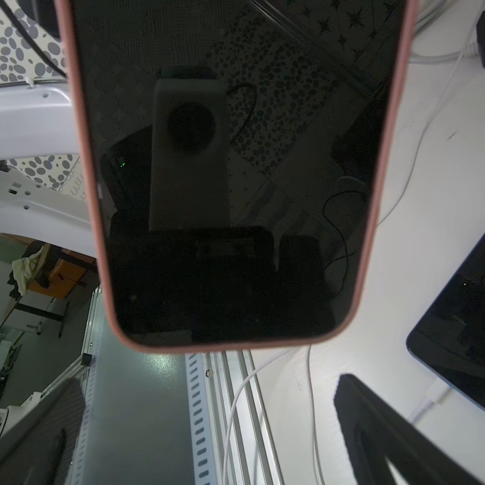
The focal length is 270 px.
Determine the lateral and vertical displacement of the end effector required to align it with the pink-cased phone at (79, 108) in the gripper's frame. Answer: Left by 3.0cm, up by 8.5cm.
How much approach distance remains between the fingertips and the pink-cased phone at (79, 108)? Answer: Approx. 0.6cm.
